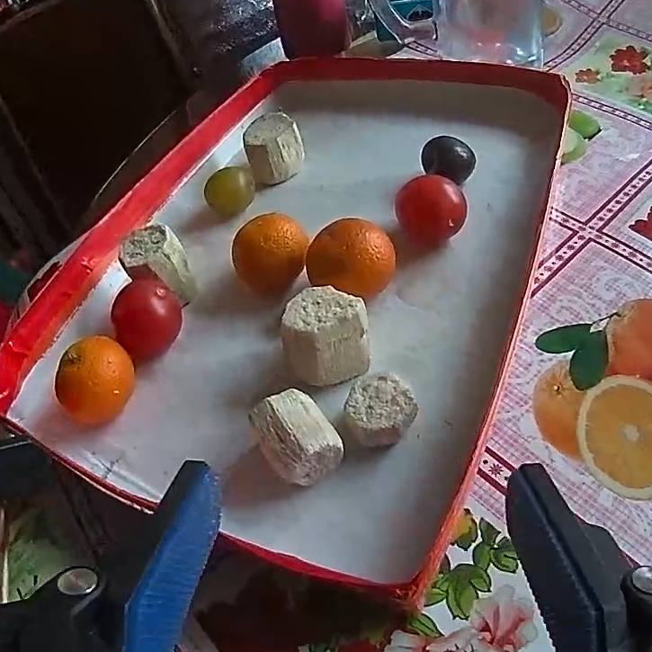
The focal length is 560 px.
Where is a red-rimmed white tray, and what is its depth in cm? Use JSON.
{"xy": [372, 526], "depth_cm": 16.9}
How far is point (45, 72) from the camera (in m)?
0.93
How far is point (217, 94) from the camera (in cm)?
50.1
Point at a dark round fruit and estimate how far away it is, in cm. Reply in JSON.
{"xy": [447, 156], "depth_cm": 26.4}
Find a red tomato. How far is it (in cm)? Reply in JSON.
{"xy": [143, 311], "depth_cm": 21.4}
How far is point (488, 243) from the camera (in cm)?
24.5
